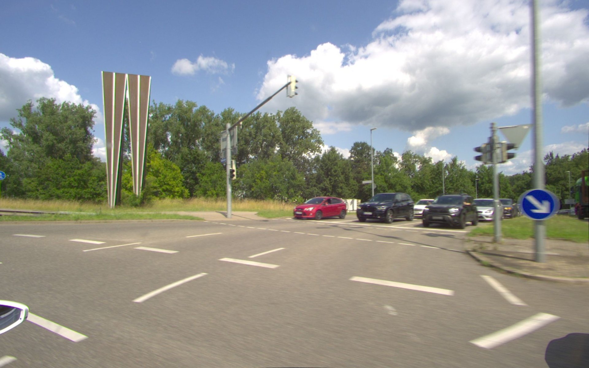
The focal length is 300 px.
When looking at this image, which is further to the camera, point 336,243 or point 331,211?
point 331,211

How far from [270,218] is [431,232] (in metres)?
9.58

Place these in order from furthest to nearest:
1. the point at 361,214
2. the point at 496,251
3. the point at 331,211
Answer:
the point at 331,211
the point at 361,214
the point at 496,251

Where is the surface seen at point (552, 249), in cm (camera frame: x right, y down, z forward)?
(698, 155, 815)

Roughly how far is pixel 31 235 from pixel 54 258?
485 cm

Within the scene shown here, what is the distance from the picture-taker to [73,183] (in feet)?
179

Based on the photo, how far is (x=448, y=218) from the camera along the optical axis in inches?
534

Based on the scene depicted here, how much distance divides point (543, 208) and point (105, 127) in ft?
100

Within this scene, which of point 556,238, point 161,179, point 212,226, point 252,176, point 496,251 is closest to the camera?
point 496,251

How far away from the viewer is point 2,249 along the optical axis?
7819mm

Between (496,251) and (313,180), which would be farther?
(313,180)

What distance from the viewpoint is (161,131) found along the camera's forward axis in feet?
261

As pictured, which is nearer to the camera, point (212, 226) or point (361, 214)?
point (212, 226)

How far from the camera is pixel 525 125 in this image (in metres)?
8.95

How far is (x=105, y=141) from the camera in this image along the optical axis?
86.9 feet

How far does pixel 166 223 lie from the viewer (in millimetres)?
14378

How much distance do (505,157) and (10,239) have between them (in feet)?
49.6

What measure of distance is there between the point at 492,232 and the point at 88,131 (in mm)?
88634

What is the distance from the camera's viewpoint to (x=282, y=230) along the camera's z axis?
12.3 m

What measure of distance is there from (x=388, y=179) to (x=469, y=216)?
53580 millimetres

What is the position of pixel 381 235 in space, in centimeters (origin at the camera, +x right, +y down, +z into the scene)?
(315, 163, 1099)

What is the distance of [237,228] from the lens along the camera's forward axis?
514 inches

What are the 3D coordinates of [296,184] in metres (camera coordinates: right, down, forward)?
(0.41, -1.04, 64.26)
